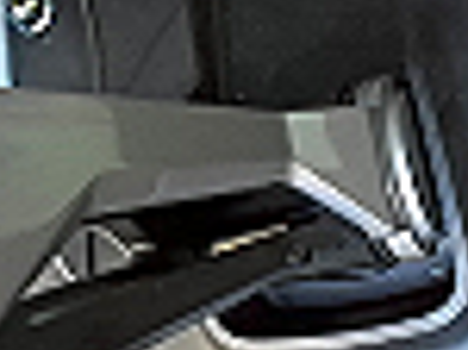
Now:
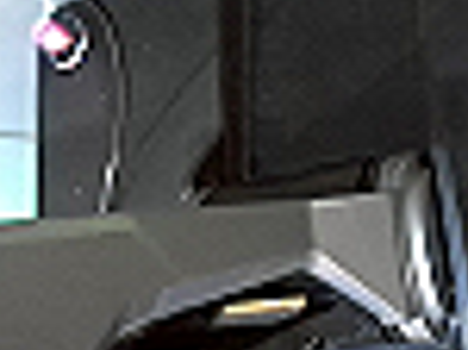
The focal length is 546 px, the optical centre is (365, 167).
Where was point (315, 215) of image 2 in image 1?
[291, 127]
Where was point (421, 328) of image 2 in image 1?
[408, 242]
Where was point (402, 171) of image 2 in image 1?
[377, 90]
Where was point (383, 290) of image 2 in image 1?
[368, 203]
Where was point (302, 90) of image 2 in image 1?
[276, 32]
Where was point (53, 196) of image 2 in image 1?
hidden
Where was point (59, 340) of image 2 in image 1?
[26, 201]
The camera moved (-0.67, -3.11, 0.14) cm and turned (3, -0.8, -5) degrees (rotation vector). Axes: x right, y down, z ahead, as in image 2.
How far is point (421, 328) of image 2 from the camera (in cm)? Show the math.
Match in image 1: (408, 242)
Lens distortion: small
Without the rotation = (408, 242) rotated by (-3, 0.8, 5) degrees = (408, 275)
Shift in y = 275 - 328 = -53 px
Pixels from centre = 275 - 167 = 108 px
Depth = (focal length * move down - pixels from centre * move ahead) / shift = (546 * (-3.11) - 108 * 0.14) / (-53) = (-1698.06 - 15.12) / (-53) = -1713.18 / (-53) = 32.3 cm
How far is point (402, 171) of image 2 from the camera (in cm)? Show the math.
Match in image 1: (377, 90)
Lens distortion: small
Without the rotation = (377, 90) rotated by (-3, 0.8, 5) degrees = (390, 121)
Shift in y = 121 - 171 = -50 px
Pixels from centre = 121 - 167 = -46 px
Depth = (focal length * move down - pixels from centre * move ahead) / shift = (546 * (-3.11) - (-46) * 0.14) / (-50) = (-1698.06 - (-6.44)) / (-50) = -1691.62 / (-50) = 33.8 cm
